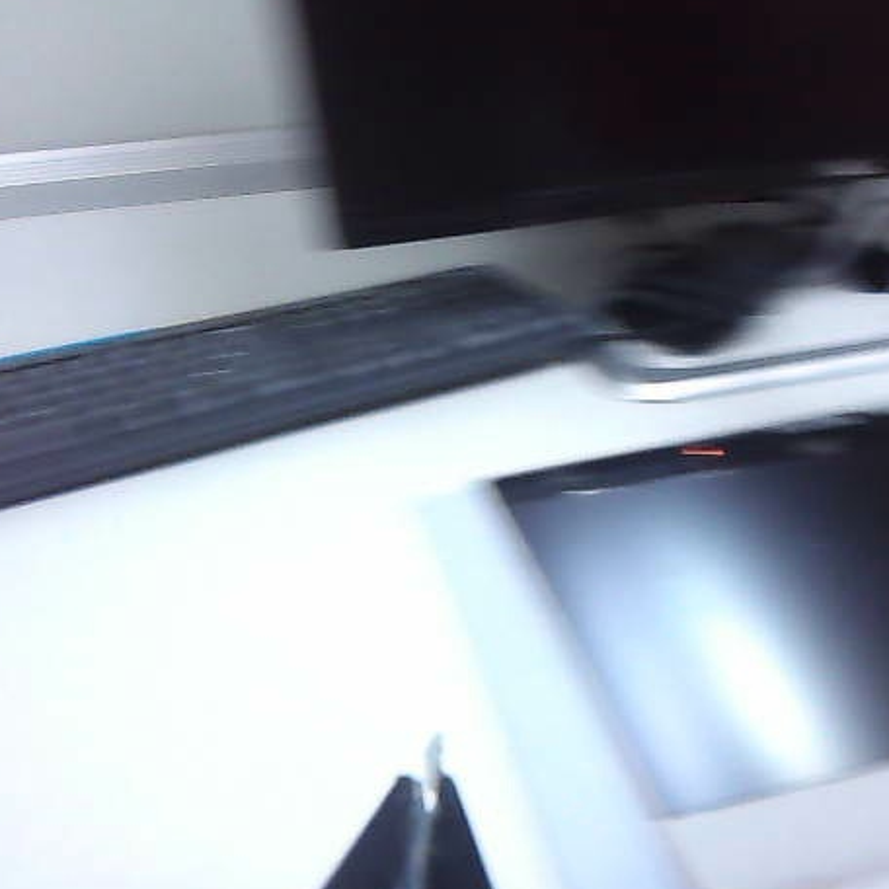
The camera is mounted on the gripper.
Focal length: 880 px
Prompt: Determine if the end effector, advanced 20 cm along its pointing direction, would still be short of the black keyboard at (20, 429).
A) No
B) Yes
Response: B

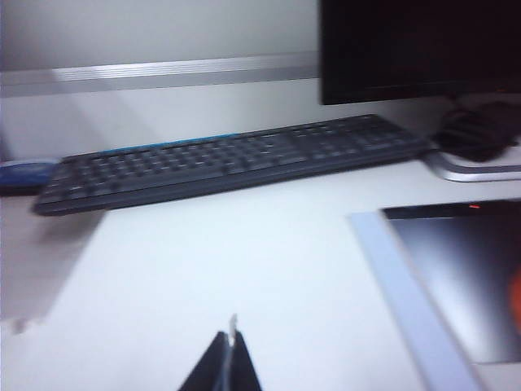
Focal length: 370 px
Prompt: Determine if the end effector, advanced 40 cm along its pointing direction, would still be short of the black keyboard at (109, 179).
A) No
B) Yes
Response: A

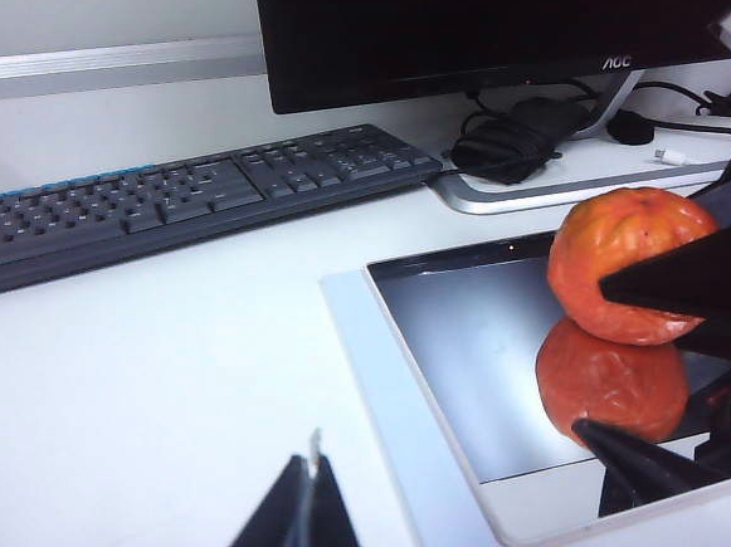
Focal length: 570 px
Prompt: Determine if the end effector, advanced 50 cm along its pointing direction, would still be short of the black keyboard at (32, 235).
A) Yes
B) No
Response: B

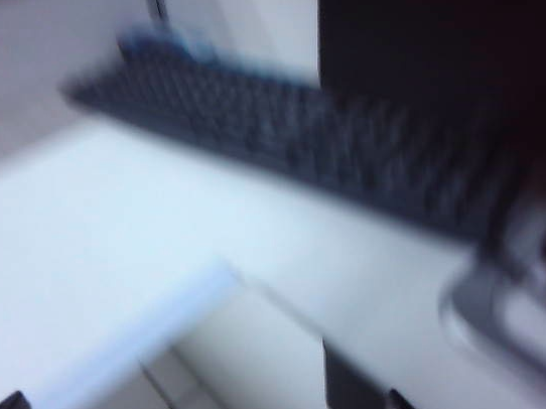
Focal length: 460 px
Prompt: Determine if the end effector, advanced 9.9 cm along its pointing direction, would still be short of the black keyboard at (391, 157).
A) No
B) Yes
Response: B

